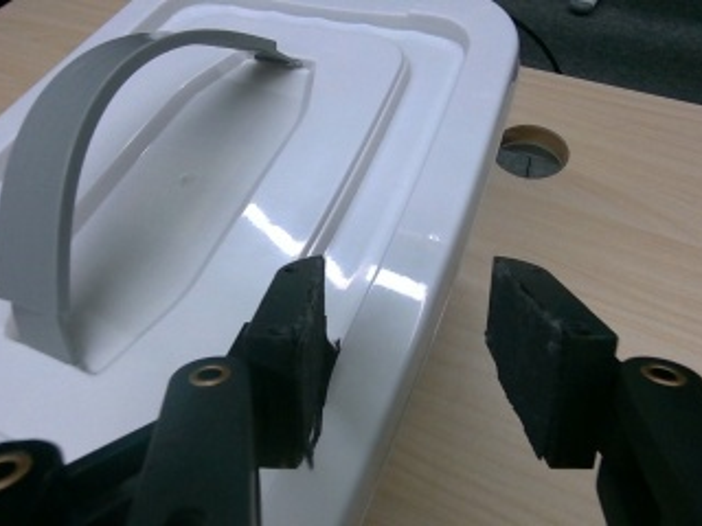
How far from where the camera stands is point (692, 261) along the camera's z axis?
256 mm

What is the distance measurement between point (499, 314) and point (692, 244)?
0.24 meters

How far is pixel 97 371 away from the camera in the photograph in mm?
146

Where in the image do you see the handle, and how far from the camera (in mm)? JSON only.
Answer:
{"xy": [44, 187], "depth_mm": 126}

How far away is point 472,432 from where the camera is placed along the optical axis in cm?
22.4

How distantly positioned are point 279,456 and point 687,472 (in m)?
0.06

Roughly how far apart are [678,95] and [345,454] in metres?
1.46

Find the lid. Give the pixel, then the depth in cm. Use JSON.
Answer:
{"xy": [233, 198], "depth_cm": 18.1}

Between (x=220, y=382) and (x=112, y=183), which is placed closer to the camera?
(x=220, y=382)

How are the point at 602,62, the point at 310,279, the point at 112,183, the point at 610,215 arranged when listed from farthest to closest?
the point at 602,62 > the point at 610,215 > the point at 112,183 > the point at 310,279

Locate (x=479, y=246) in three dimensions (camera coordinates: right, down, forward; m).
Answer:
(0.075, -0.010, 0.277)

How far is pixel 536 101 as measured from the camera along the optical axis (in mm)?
337

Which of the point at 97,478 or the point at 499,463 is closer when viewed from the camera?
the point at 97,478

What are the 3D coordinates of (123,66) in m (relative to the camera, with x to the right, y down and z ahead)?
(-0.067, -0.058, 0.142)

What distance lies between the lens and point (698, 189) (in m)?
0.28

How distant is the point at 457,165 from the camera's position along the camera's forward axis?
158 mm

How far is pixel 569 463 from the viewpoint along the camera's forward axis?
0.07 m

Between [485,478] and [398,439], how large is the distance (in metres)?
0.04

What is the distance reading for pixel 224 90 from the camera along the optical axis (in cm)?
21.0
